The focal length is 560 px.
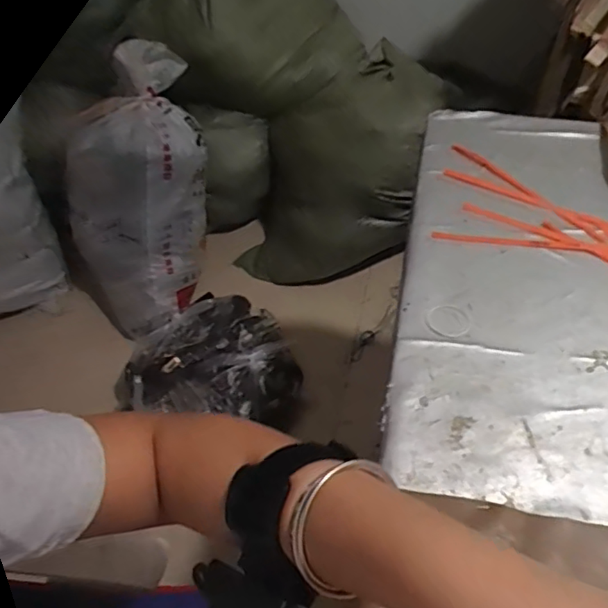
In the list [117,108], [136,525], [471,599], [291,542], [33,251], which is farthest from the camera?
[33,251]

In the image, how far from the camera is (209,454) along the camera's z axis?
31.4cm

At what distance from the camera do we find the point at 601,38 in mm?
846

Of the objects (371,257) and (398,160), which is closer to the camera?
(398,160)

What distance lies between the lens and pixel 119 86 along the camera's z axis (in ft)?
4.37

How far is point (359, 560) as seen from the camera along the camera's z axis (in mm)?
225

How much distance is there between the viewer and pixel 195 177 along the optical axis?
1.32 meters

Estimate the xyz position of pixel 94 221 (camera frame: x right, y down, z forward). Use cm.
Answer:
(-48.2, -19.1, 128.2)

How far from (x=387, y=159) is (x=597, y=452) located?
2.966 ft

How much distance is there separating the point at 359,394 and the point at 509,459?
0.96 meters

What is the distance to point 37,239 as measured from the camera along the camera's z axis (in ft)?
4.61

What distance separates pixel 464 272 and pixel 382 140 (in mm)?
720

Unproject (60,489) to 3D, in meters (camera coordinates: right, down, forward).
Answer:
(-0.123, 0.094, 0.281)

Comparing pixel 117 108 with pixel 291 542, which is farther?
pixel 117 108

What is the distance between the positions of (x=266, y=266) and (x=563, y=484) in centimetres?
114.5

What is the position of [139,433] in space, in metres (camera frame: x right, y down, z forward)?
(-0.094, 0.074, 0.318)

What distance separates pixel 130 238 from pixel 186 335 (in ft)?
0.88

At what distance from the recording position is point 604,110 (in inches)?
33.64

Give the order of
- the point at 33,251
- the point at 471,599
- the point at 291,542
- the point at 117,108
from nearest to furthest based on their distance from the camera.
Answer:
1. the point at 471,599
2. the point at 291,542
3. the point at 117,108
4. the point at 33,251

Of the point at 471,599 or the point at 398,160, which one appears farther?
the point at 398,160

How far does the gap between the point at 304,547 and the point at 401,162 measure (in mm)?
1100

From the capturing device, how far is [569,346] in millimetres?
511

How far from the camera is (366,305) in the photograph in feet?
4.96
